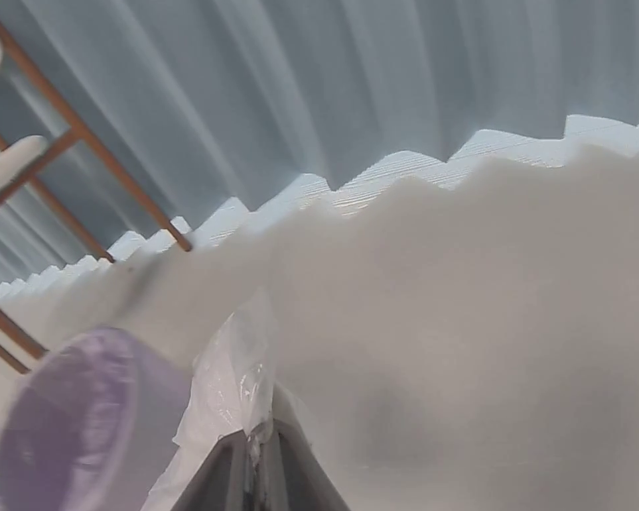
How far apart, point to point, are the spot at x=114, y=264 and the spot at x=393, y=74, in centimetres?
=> 91.4
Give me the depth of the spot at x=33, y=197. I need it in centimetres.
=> 77.5
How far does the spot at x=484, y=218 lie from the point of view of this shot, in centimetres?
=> 55.7
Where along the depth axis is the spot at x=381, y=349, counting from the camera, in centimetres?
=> 46.3
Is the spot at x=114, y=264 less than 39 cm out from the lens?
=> nope
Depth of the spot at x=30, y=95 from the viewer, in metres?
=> 0.569
